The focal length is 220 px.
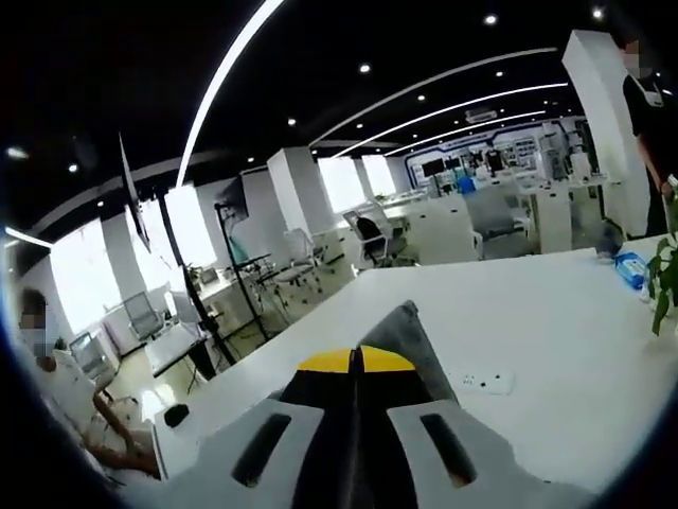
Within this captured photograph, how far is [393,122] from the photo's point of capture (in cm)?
476.6

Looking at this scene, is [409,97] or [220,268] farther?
[220,268]

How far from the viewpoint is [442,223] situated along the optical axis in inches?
96.11

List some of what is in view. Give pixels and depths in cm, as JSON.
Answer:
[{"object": "table", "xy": [530, 317], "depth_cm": 39.9}, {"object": "small white socket plate", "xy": [482, 380], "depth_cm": 31.5}, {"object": "towel", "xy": [414, 331], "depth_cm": 15.1}]

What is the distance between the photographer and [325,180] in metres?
4.968

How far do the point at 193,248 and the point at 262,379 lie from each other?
4.424m

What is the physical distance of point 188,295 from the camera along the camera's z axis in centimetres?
57.9

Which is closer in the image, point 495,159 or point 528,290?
point 528,290

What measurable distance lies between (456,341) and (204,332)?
779mm

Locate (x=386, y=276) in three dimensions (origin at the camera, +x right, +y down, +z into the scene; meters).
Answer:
(0.162, 0.131, 1.006)

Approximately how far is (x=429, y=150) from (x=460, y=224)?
3.928 meters

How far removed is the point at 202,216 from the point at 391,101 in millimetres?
4575

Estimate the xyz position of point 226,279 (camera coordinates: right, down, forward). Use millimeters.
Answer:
(-1483, 382, 2362)

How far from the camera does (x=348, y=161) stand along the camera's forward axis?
553.7 cm

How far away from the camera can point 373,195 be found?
5181 mm

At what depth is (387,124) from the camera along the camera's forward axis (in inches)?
190.54

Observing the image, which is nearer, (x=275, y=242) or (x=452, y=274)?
(x=452, y=274)

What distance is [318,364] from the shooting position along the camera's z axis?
9.1cm
